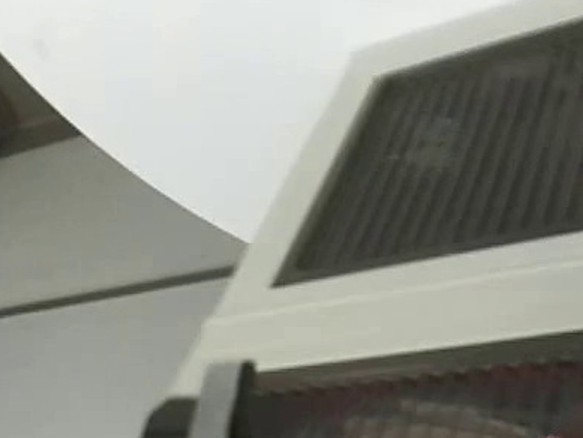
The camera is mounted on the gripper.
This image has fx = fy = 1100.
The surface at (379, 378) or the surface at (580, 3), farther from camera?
The surface at (580, 3).
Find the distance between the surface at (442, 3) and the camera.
Roughly 73.3 centimetres.
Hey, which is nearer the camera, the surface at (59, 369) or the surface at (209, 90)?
The surface at (209, 90).
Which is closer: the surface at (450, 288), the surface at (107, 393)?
The surface at (450, 288).
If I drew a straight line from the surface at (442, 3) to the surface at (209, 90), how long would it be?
Roughly 20.6 centimetres.
